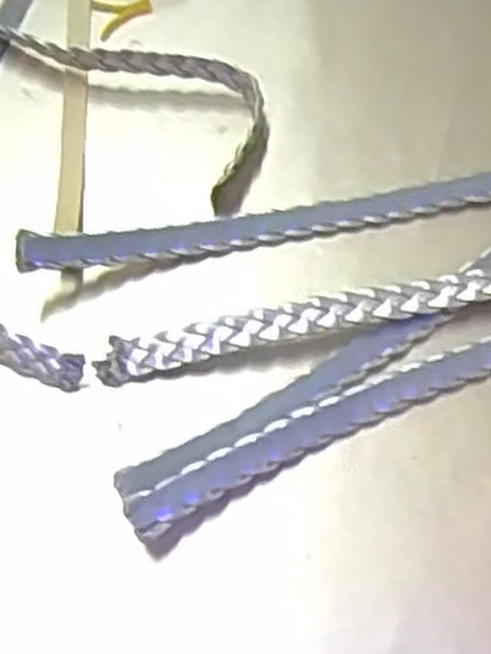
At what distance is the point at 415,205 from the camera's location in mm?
337

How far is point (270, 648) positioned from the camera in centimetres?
26.4

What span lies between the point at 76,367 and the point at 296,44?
0.159 meters

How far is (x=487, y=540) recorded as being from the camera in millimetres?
275

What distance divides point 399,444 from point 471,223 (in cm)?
9.1

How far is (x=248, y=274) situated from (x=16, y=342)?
81 millimetres

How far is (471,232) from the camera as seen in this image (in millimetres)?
338

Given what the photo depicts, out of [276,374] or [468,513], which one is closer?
[468,513]

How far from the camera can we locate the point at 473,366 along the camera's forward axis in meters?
0.305

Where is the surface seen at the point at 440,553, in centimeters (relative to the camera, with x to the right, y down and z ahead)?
(5.6, 6.6, 27.5)

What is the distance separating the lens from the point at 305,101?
369mm

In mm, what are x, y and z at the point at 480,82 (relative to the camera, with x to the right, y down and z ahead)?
(90, -93, 372)

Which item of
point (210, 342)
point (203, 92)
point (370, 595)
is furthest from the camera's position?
point (203, 92)

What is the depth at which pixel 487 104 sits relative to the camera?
366 mm

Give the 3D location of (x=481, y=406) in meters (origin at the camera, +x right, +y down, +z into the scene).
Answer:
(0.074, 0.025, 0.301)

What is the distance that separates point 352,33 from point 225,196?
0.091 m

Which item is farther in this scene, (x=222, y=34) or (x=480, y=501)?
(x=222, y=34)

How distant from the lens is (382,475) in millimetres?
289

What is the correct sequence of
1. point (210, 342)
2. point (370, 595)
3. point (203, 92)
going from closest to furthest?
1. point (370, 595)
2. point (210, 342)
3. point (203, 92)

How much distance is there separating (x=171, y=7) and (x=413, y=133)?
0.111m

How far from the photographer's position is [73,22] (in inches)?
15.12

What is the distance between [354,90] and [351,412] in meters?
0.135

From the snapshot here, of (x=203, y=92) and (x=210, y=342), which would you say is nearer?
(x=210, y=342)
